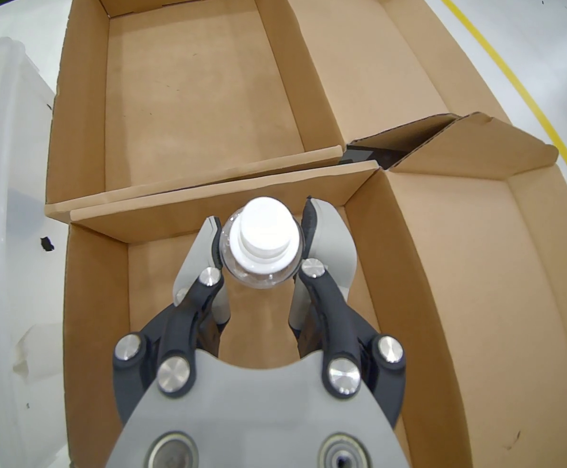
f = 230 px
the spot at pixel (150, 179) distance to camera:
21cm
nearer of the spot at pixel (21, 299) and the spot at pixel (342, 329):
the spot at pixel (342, 329)
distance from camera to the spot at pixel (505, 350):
16cm
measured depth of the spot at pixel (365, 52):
22cm
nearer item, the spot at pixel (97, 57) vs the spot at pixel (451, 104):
the spot at pixel (97, 57)
